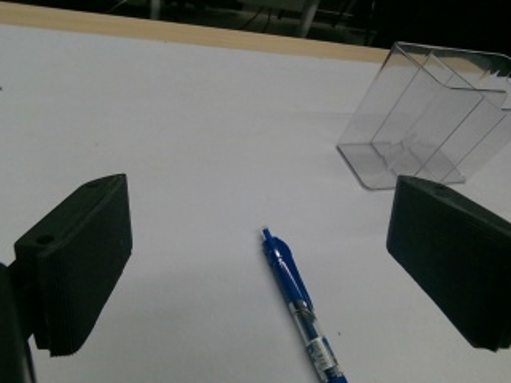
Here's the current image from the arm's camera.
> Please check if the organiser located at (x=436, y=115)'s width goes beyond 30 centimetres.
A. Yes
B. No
B
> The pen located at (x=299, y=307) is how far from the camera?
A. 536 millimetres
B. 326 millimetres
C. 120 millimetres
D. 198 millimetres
D
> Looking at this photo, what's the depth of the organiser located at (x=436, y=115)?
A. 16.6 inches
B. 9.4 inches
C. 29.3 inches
B
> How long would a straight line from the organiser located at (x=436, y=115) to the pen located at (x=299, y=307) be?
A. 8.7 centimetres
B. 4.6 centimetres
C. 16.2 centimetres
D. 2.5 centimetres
C
